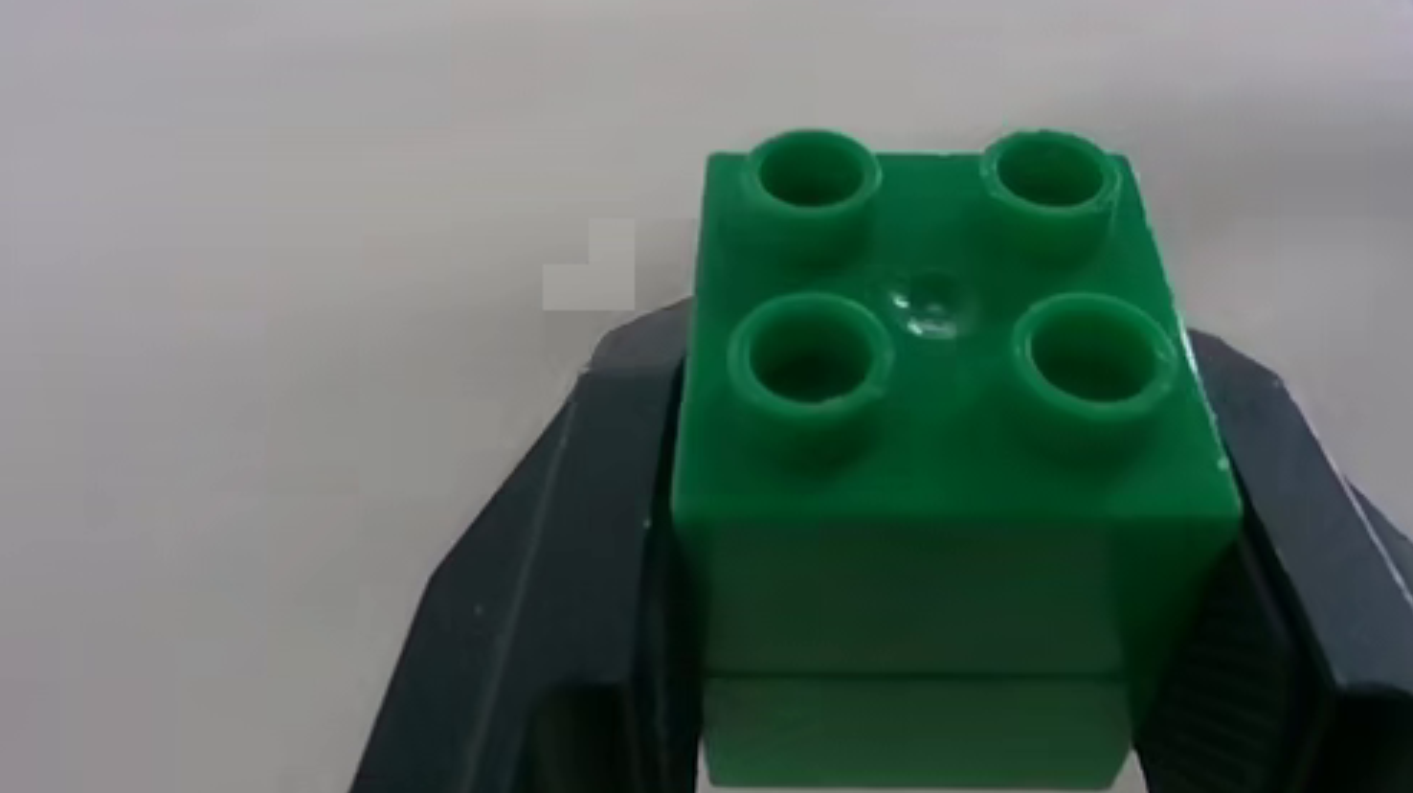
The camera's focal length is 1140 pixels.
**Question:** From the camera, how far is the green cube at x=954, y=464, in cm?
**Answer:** Roughly 6.6 centimeters

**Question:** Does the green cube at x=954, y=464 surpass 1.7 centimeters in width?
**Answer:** Yes

